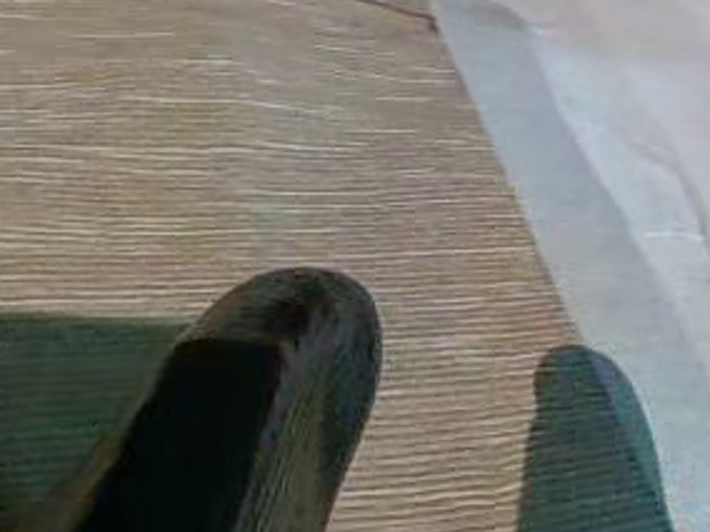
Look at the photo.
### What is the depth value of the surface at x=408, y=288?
15.3 cm

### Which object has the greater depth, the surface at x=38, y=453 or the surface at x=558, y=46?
The surface at x=558, y=46

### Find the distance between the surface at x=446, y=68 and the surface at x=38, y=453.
10.9 cm

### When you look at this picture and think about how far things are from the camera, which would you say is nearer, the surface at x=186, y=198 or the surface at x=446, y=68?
The surface at x=186, y=198

